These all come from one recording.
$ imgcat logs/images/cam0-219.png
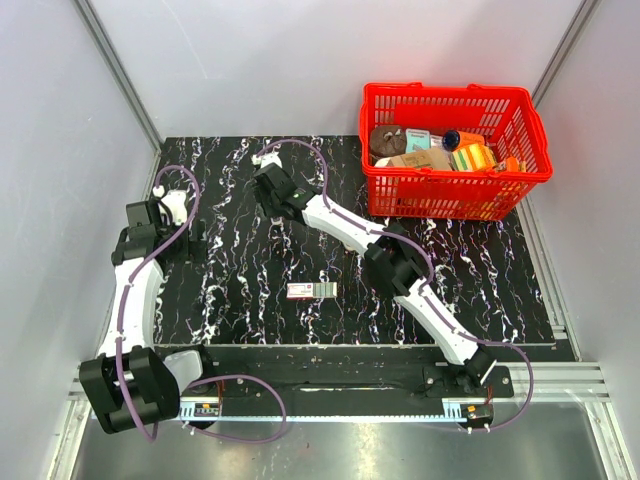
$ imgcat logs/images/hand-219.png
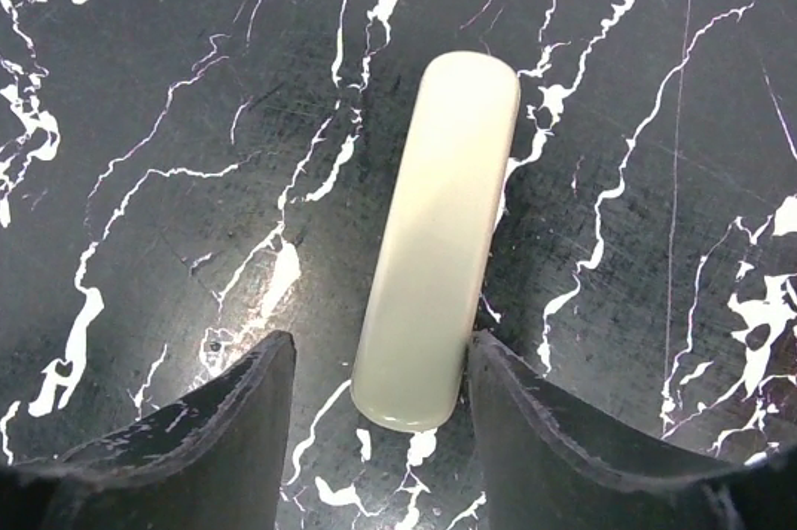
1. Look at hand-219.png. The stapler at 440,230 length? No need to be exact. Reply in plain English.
End to end, the stapler at 440,230 spans about 101mm.
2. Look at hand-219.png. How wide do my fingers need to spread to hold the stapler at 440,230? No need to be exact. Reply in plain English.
The real-world width of the stapler at 440,230 is close to 28mm.
